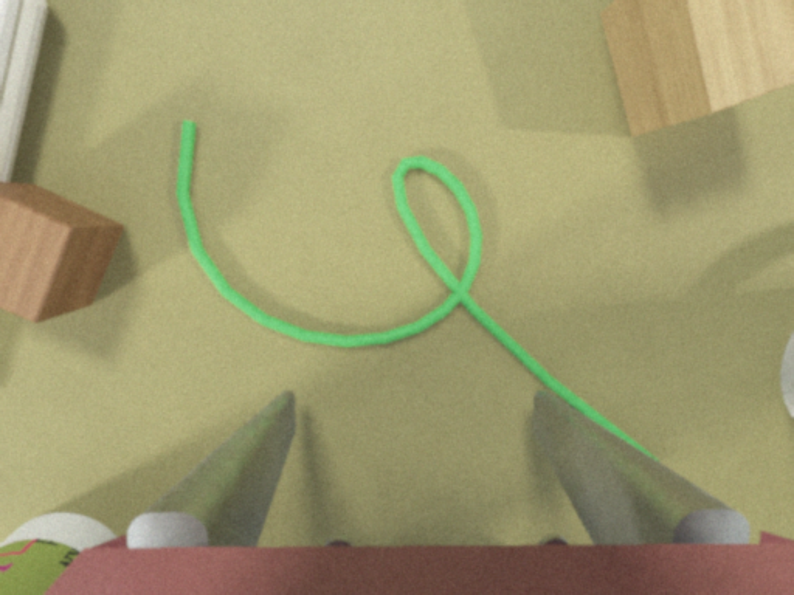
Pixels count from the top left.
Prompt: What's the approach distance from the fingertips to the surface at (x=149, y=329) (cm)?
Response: 1.5 cm

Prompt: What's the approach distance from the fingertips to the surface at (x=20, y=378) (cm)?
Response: 1.4 cm

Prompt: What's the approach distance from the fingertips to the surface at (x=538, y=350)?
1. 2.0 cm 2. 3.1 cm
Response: 1. 2.0 cm

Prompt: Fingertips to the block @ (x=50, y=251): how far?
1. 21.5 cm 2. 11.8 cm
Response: 2. 11.8 cm

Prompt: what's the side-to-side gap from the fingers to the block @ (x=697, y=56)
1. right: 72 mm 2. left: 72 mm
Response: 1. right: 72 mm

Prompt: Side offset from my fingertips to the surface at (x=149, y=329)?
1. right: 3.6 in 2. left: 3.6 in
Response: 2. left: 3.6 in

